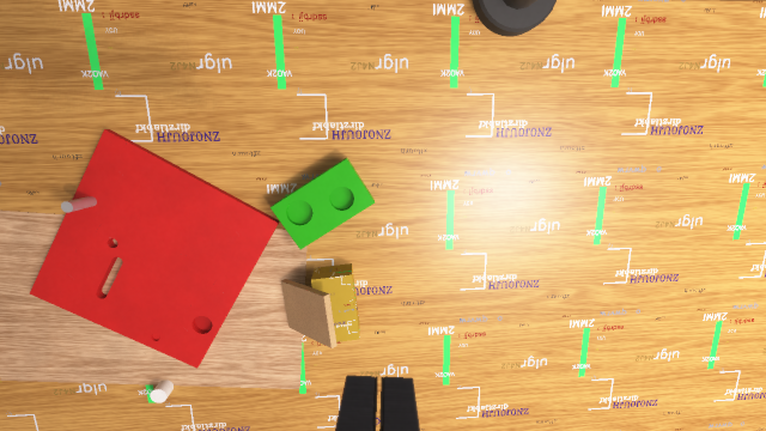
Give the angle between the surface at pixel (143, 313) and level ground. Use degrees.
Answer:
Approximately 0 degrees.
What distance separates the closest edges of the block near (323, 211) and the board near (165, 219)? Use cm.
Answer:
Approximately 0.9 centimeters.
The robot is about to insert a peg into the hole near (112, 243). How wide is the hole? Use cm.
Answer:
Approximately 1.1 centimeters.
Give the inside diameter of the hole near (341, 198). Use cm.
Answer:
Approximately 2.7 centimeters.
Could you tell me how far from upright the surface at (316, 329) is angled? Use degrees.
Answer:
Approximately 44 degrees.
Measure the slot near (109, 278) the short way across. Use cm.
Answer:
Approximately 1.2 centimeters.
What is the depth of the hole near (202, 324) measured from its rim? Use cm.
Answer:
Approximately 0.9 centimeters.
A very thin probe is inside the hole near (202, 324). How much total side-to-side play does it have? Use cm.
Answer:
Approximately 2.4 centimeters.
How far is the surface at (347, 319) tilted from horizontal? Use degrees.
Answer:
Approximately 0 degrees.
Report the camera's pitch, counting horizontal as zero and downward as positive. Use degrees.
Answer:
Approximately 77 degrees.
